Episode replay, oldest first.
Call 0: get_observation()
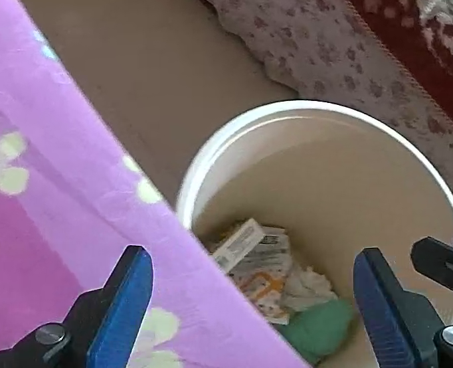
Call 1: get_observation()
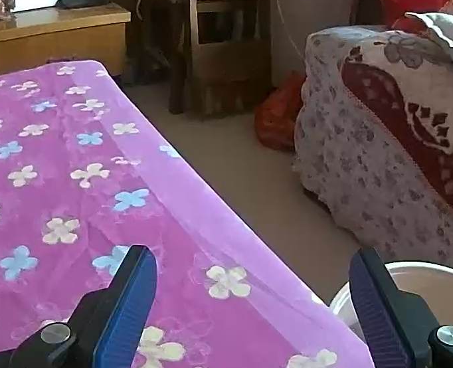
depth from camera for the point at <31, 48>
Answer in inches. 50.7
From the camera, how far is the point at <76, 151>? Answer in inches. 19.5
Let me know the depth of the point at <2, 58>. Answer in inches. 49.0
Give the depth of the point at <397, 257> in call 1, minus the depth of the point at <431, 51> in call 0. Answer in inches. 16.3
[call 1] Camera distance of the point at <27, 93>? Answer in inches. 25.3
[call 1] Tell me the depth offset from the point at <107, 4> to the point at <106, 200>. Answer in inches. -43.0
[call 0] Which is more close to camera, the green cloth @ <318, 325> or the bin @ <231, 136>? bin
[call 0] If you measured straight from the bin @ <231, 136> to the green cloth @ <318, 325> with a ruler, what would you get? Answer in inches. 9.8
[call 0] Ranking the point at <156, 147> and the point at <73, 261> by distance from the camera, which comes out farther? point at <156, 147>
